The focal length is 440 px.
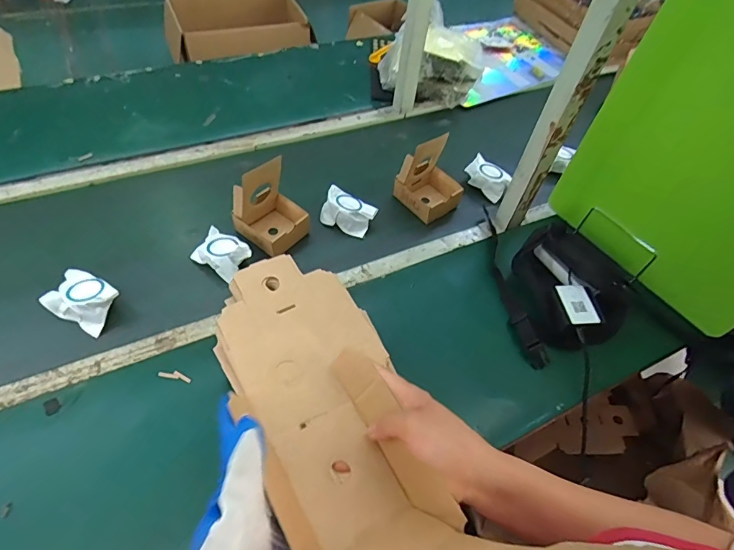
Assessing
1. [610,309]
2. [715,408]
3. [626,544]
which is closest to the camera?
[626,544]

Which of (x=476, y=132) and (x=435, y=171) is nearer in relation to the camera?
(x=435, y=171)

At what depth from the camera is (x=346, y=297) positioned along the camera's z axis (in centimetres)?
66.8

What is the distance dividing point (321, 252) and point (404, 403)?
51.8 centimetres

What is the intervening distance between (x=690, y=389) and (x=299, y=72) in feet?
4.61

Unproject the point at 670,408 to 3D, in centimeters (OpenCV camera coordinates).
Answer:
(86.9, 38.3, 125.0)

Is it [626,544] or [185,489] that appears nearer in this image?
[626,544]

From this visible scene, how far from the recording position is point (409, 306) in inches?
33.94

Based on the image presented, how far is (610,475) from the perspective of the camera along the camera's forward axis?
54.13 inches

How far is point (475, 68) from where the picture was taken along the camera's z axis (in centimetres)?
113.2

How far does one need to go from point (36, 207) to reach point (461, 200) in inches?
34.03

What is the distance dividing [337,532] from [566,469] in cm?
126.0

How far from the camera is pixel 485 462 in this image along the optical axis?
349 mm

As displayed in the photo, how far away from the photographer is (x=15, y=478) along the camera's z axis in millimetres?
559

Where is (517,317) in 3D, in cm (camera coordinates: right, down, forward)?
(25.8, 7.3, 74.8)

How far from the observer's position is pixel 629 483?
136.3 cm

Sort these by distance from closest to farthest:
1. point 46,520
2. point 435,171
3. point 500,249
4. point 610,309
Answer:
point 46,520
point 610,309
point 500,249
point 435,171

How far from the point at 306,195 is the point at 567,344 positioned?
66.1cm

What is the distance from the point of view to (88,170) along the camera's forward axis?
92.7 cm

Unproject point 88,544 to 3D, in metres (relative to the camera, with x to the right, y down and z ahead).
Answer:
(-0.342, 0.331, 0.536)

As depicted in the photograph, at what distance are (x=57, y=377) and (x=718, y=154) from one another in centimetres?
90.8

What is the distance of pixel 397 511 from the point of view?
38.6 cm

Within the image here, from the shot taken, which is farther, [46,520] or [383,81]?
[383,81]
